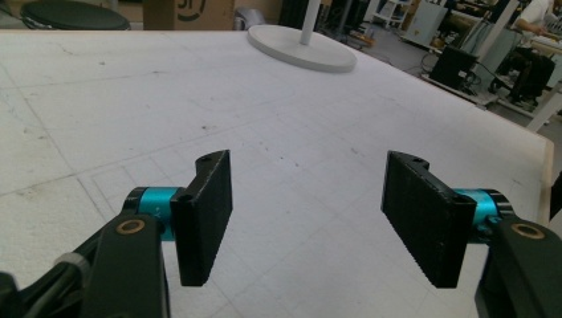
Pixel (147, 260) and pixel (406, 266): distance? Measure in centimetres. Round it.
Approximately 18 cm.
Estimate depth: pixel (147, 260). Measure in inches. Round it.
Approximately 2 in.
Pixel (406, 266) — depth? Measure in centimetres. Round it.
Approximately 19 cm.
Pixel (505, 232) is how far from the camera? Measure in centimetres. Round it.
Approximately 6 cm.
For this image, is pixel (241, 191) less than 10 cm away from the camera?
Nope.
